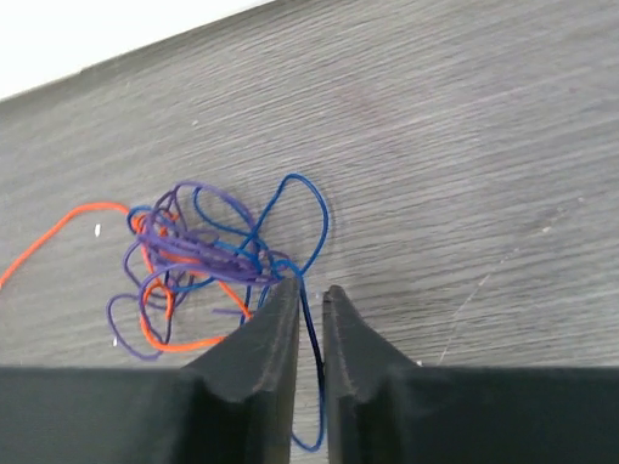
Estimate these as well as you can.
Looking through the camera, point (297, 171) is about 22.2 cm away.
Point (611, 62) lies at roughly 18.0 cm from the camera.
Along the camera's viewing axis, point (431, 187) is 19.9 cm out.
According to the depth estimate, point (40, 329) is 26.9 cm from the camera.
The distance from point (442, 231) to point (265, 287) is 8.2 cm.
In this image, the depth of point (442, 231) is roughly 19.6 cm.
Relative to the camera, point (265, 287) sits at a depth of 21.8 cm.
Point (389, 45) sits 21.3 cm from the camera.
